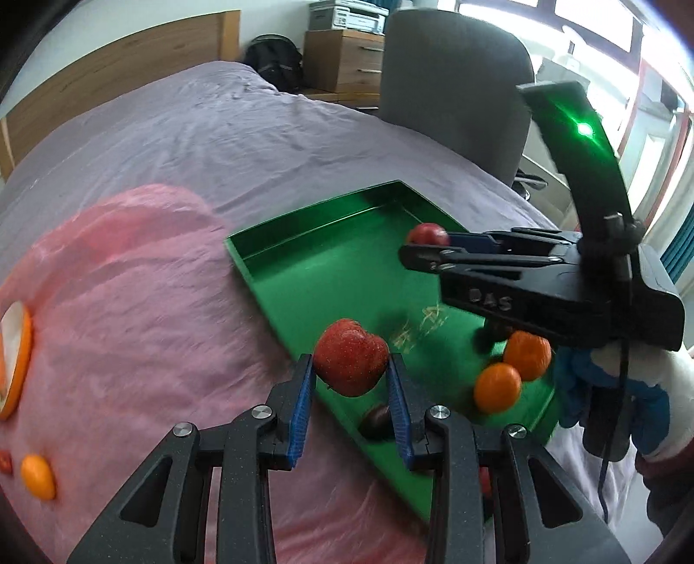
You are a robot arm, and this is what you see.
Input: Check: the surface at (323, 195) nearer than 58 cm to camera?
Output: Yep
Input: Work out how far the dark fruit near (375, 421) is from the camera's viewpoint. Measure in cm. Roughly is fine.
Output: I'd say 15 cm.
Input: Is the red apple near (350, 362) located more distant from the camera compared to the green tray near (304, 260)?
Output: Nope
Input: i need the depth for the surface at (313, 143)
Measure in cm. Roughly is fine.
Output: Depth: 42 cm.
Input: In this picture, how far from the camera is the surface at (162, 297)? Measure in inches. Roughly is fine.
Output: Roughly 8 in from the viewpoint.
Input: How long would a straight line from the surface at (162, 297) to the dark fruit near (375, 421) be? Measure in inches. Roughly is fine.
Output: Somewhere around 8 in.
